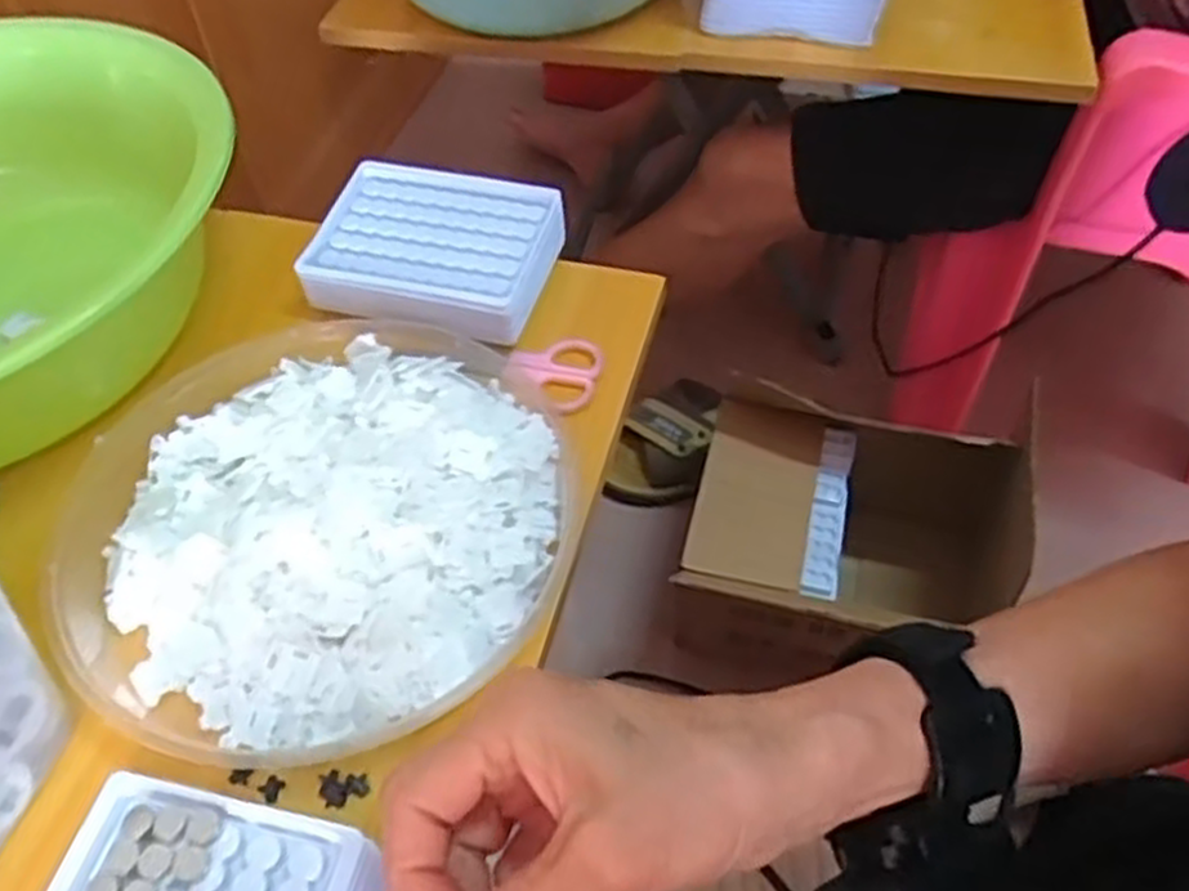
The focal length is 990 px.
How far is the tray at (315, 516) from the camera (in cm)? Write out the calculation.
Edge pixels: (52, 550), (567, 550)
Physical size ≈ 24.4 cm
Apparent size = 567 - 52 = 515 px
Distance = focal length * physical size / apparent size = 990 * 24.4 / 515 = 46.9 cm
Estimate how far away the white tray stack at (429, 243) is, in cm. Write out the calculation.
Edge pixels: (317, 228), (550, 275)
Physical size ≈ 14.0 cm
Apparent size = sqrt((550 - 317)^2 + (275 - 228)^2) = 238 px
Distance = focal length * physical size / apparent size = 990 * 14.0 / 238 = 58.2 cm
